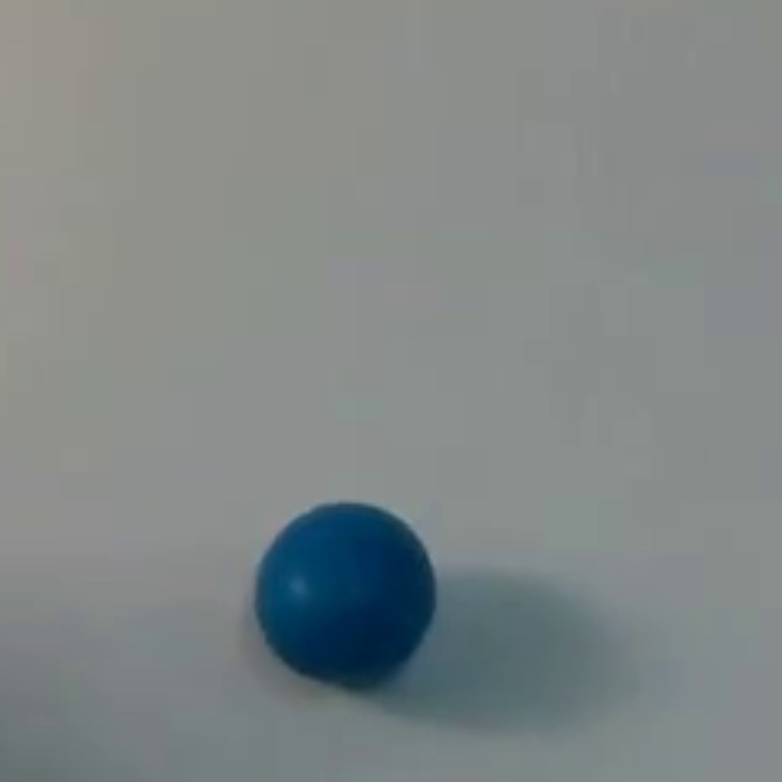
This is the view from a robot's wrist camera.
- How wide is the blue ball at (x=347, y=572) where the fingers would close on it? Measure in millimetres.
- 42 mm
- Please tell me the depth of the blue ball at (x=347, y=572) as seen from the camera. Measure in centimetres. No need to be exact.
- 47 cm
